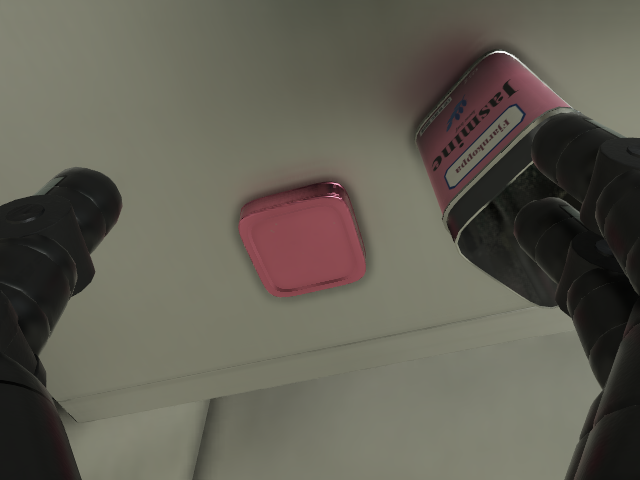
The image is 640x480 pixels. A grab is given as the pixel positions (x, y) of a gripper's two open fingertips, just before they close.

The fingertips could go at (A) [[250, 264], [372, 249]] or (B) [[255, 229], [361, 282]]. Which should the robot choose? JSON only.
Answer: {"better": "A", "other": "finger_hits_object"}

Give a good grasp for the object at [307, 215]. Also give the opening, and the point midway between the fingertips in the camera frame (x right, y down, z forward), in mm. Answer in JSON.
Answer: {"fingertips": [[245, 253], [367, 224]], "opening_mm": 90, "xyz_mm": [-10, 0, 348]}

